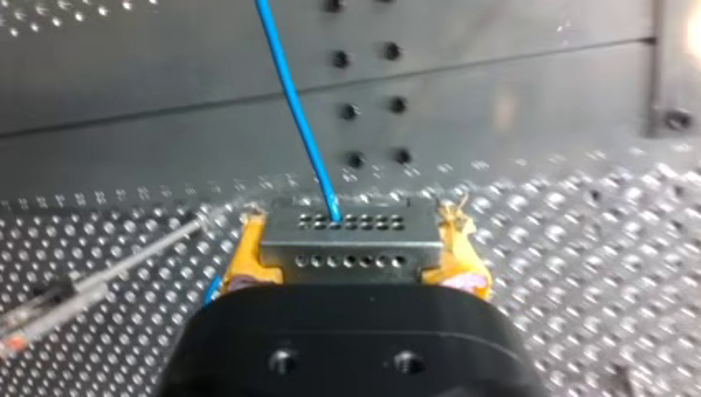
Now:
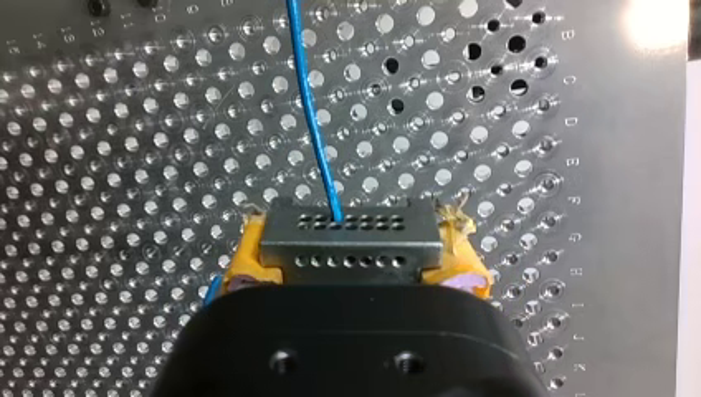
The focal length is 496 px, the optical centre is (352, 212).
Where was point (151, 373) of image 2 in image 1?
out of view
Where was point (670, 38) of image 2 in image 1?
out of view
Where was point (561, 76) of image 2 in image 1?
out of view
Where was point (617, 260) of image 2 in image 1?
out of view
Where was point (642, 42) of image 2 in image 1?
out of view
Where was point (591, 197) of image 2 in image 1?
out of view
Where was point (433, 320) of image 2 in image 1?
on the gripper
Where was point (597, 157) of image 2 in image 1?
out of view
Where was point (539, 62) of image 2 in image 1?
out of view
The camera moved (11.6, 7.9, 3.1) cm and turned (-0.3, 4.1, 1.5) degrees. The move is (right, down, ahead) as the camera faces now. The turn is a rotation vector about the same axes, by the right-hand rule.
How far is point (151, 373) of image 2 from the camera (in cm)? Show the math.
Same point in image 1: out of view, so can't triangulate
Depth by eye ≈ 37.9 cm
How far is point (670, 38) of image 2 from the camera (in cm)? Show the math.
Same point in image 1: out of view, so can't triangulate
Depth by eye ≈ 24.1 cm
